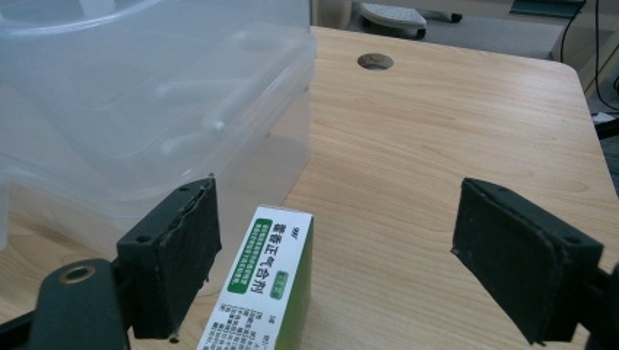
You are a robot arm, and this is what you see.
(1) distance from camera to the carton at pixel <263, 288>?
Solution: It's about 123 millimeters away.
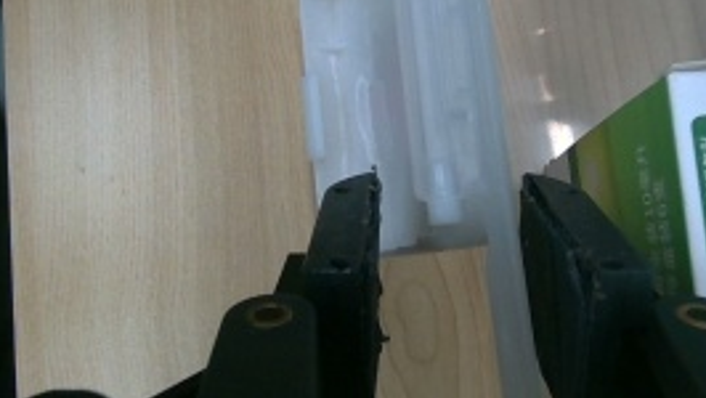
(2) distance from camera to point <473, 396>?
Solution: It's about 172 millimeters away.
